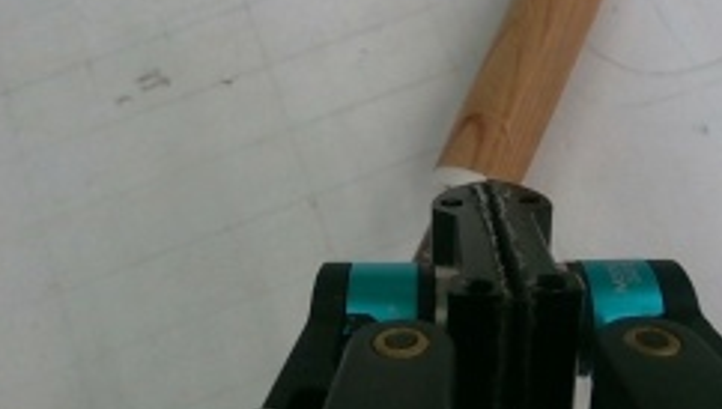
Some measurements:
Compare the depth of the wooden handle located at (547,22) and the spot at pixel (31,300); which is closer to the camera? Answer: The wooden handle located at (547,22)
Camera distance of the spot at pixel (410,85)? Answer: About 17.3 cm
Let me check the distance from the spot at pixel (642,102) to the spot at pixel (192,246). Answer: About 12.3 cm
